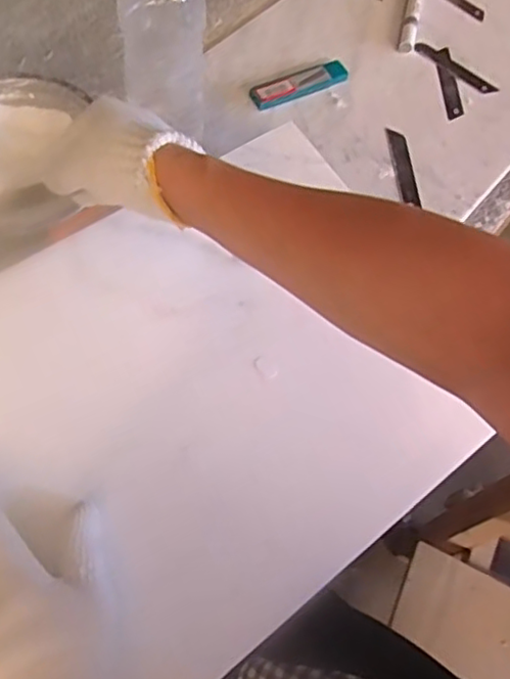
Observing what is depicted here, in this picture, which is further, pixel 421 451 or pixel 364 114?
pixel 364 114

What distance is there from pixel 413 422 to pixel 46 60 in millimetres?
491

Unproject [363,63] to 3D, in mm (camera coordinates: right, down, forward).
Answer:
(109, -277, 632)

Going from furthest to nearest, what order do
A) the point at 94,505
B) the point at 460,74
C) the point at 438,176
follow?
the point at 460,74, the point at 438,176, the point at 94,505

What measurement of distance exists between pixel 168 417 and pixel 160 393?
1.8 centimetres

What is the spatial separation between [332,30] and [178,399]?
443 mm

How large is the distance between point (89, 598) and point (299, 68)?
0.508 m

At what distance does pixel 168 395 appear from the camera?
0.446 metres

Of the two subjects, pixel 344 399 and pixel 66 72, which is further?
pixel 66 72

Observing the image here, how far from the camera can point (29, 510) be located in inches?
15.07

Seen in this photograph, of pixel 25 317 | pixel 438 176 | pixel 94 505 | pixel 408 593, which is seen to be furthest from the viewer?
pixel 408 593

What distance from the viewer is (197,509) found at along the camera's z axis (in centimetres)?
43.1

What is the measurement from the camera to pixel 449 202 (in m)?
0.561

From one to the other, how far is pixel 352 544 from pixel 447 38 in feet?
1.735

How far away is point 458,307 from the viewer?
287 mm

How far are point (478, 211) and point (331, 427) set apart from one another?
0.852ft

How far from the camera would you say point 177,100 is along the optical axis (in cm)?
49.4

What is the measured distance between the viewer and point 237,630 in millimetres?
409

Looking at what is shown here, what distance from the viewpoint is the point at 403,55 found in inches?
25.30

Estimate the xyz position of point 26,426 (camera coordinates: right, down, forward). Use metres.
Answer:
(-0.150, 0.057, 0.412)

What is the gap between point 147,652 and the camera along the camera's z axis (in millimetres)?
380

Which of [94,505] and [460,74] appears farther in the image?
[460,74]

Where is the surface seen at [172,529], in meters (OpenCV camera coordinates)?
(-0.055, 0.125, 0.421)
